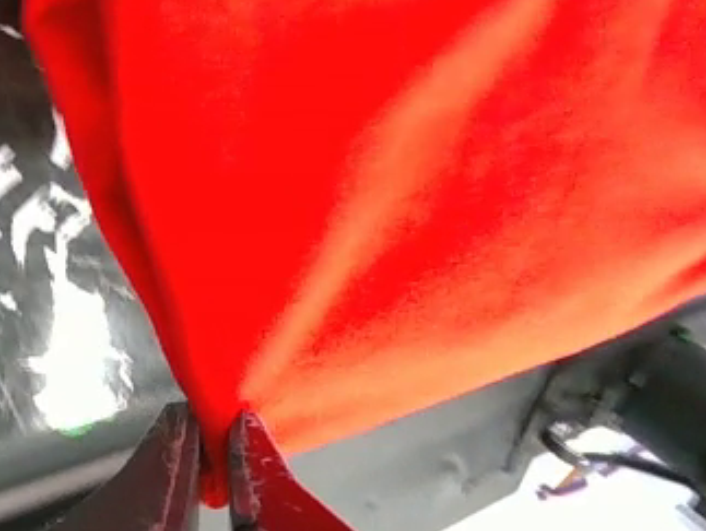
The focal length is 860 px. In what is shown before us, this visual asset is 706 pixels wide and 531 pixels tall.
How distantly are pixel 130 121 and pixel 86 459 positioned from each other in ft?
0.40

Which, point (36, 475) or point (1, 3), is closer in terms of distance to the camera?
point (1, 3)

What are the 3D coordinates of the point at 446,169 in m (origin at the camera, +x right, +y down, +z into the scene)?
(0.021, -0.022, 0.208)

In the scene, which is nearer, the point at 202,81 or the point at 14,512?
the point at 202,81

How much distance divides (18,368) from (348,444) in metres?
0.16

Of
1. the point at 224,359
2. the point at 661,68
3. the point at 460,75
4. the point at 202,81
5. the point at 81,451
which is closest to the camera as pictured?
the point at 224,359

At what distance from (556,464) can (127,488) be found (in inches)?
17.68

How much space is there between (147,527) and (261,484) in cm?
2.0

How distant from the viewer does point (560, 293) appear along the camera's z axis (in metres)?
0.23

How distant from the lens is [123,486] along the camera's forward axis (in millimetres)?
100

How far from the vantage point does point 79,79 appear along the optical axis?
158 millimetres

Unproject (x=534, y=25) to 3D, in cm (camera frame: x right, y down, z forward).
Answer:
(4.6, -6.2, 23.2)

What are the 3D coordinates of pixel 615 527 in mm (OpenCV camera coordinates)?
(212, 215, 719)

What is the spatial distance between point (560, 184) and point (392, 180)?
0.06m

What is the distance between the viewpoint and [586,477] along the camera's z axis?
572mm

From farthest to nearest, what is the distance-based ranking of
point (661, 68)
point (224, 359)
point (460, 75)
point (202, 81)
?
point (661, 68) > point (460, 75) > point (202, 81) > point (224, 359)

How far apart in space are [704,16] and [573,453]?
0.939 ft

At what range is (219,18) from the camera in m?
0.17

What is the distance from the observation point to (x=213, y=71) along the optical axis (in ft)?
0.55

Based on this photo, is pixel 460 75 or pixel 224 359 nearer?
pixel 224 359

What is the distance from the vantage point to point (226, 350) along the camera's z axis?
0.15 meters

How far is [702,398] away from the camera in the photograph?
1.501ft

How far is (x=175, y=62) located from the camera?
6.42 inches
